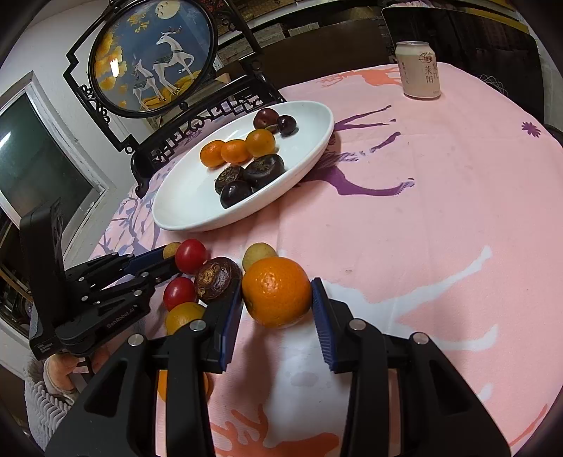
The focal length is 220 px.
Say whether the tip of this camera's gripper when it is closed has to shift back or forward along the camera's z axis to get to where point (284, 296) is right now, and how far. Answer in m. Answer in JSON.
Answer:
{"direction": "back", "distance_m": 0.023}

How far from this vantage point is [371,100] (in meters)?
0.269

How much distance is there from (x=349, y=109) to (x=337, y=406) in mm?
341

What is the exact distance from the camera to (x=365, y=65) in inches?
29.09

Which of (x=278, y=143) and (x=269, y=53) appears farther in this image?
(x=269, y=53)

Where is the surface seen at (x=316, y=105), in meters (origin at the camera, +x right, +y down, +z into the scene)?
(0.049, -0.161, 0.245)

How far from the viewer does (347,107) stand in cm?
27.8

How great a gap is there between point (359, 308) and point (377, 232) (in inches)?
2.20

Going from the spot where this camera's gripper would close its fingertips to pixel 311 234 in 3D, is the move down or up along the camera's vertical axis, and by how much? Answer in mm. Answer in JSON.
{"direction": "up", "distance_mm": 33}

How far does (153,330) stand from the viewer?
16.7 centimetres

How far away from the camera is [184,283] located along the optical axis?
0.161 metres

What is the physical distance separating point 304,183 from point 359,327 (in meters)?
0.153

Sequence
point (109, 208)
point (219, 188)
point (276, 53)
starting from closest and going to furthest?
point (219, 188)
point (276, 53)
point (109, 208)

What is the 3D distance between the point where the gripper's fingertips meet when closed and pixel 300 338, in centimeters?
3.3

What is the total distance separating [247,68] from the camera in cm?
35.4

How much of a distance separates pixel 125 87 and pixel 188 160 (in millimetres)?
269

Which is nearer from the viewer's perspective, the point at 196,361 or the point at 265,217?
the point at 196,361

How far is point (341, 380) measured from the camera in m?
0.093

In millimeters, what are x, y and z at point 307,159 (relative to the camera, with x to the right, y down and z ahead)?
(23, -56, 166)

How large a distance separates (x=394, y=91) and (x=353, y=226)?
28.6 centimetres

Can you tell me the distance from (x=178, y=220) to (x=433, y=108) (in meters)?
0.362

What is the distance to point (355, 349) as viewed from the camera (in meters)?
0.069

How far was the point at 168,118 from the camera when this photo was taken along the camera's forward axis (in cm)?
119.0

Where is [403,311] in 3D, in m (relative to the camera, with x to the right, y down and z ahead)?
(0.071, 0.047, 0.102)

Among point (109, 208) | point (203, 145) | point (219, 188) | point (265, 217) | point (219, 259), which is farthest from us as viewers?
point (109, 208)

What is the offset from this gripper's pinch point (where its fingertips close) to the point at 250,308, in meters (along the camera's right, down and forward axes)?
(-0.017, 0.007, -0.016)

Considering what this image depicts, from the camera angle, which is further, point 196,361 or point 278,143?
point 278,143
